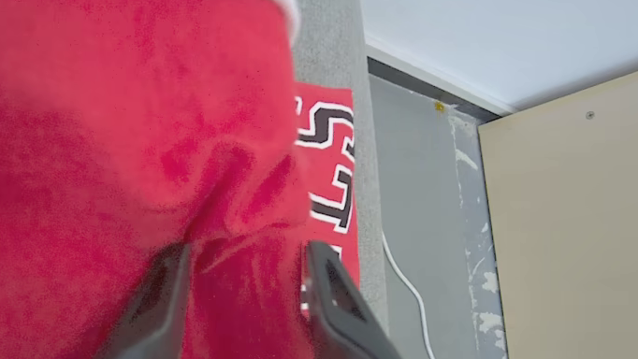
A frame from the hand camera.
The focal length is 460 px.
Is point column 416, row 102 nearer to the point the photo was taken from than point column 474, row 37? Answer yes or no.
no
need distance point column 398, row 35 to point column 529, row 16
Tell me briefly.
I get 18.0 cm.
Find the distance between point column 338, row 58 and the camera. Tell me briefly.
26.2 cm, roughly.
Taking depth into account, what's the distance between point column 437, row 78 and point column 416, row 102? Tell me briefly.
It comes to 8.9 cm.
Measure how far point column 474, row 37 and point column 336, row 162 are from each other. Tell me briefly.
It comes to 64.5 cm.
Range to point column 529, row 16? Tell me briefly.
About 72.5 cm.
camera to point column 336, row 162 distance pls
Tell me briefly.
20.4 cm, roughly.
